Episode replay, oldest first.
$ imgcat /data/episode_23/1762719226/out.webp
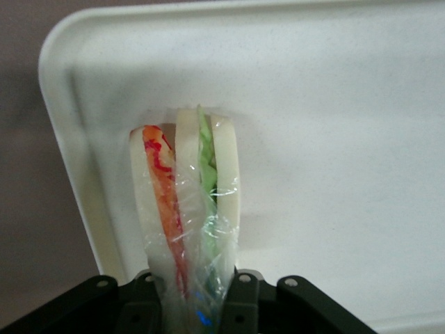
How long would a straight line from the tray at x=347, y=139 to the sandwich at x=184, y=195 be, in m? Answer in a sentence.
The segment joining the tray at x=347, y=139 and the sandwich at x=184, y=195 has a length of 0.113 m.

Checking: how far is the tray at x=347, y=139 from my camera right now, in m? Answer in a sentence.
From the lens, the tray at x=347, y=139 is about 0.169 m away.

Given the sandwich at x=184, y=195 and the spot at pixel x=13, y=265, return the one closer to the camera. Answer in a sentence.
Of the sandwich at x=184, y=195 and the spot at pixel x=13, y=265, the one in front from the camera's view is the sandwich at x=184, y=195.

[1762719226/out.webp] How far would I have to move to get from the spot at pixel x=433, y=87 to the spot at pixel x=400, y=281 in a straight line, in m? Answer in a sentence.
In the real scene, the spot at pixel x=433, y=87 and the spot at pixel x=400, y=281 are separated by 0.154 m, point to point.

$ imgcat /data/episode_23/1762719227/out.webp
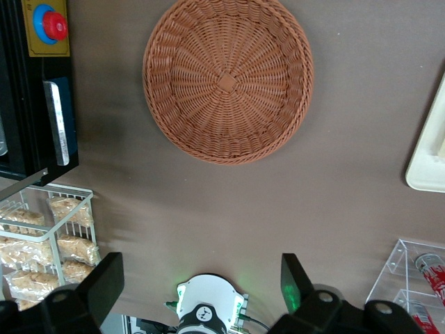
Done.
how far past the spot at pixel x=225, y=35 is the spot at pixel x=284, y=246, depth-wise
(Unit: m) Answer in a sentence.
The front-to-back separation from the spot at pixel x=225, y=35 back to the spot at pixel x=284, y=246 is 0.195 m.

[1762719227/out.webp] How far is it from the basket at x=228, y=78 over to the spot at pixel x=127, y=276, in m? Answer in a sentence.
The vector from the basket at x=228, y=78 to the spot at pixel x=127, y=276 has a length of 0.635 m.

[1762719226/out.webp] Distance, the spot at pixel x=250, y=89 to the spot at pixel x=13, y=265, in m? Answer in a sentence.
Going straight from the spot at pixel x=250, y=89 to the spot at pixel x=13, y=265 covers 0.194 m.

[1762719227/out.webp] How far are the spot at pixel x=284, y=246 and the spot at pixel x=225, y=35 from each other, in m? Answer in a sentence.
A straight line from the spot at pixel x=284, y=246 to the spot at pixel x=225, y=35 would be 0.483 m long.

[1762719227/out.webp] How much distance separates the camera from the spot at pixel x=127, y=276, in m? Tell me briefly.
The depth of the spot at pixel x=127, y=276 is 0.788 m.

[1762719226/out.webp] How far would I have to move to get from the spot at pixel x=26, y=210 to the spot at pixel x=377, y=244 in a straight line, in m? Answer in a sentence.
A straight line from the spot at pixel x=26, y=210 to the spot at pixel x=377, y=244 would be 0.246 m long.

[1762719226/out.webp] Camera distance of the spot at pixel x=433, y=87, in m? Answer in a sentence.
The camera sees the spot at pixel x=433, y=87 at a depth of 0.162 m.

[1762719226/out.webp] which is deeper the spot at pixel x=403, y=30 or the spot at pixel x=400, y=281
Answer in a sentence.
Between the spot at pixel x=403, y=30 and the spot at pixel x=400, y=281, the object deeper in the scene is the spot at pixel x=400, y=281.

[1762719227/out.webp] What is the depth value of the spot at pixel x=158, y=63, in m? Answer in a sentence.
Measured from the camera, the spot at pixel x=158, y=63 is 0.478 m away.

